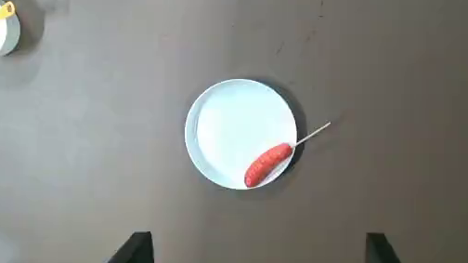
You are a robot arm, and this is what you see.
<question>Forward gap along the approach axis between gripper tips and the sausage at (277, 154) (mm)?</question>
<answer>416</answer>
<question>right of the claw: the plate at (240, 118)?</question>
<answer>No.</answer>
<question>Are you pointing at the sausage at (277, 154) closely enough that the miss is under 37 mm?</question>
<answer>No.</answer>
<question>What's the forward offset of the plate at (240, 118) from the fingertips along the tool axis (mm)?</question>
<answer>440</answer>
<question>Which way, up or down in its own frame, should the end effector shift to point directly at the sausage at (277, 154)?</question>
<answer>down</answer>
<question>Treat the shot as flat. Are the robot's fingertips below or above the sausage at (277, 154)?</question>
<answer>Below.</answer>
